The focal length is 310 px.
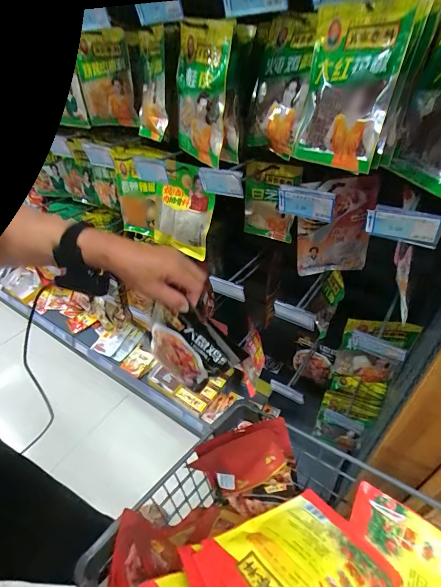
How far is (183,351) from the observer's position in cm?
51.2

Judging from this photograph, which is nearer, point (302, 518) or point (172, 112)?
point (302, 518)

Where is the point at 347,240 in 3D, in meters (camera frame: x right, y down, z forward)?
(0.253, -0.106, 0.623)

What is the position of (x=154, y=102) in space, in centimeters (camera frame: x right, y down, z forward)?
(-13.3, -38.2, 62.7)

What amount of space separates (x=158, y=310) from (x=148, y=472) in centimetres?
107.8

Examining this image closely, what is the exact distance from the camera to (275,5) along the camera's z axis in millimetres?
351

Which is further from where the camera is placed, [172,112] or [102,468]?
[102,468]

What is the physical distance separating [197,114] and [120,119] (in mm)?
283

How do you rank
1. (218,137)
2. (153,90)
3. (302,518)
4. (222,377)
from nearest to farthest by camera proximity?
(302,518), (218,137), (153,90), (222,377)

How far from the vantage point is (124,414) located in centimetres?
139.6

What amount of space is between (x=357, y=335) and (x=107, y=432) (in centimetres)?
124.8

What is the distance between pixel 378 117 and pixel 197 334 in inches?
14.70

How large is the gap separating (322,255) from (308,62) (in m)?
0.356

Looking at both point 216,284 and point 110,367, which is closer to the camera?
point 216,284

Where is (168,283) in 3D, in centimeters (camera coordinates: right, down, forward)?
(-7.1, -1.3, 42.5)

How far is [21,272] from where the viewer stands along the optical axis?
5.613 feet

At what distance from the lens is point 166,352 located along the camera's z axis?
1.772ft

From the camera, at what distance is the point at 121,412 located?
140.2 centimetres

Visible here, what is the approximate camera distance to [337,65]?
395 mm

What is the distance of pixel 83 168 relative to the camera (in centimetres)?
93.4

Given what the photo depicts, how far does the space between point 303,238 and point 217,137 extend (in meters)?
0.258

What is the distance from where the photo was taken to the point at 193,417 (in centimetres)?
110.7

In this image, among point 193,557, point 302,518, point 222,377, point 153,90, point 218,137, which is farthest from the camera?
point 222,377
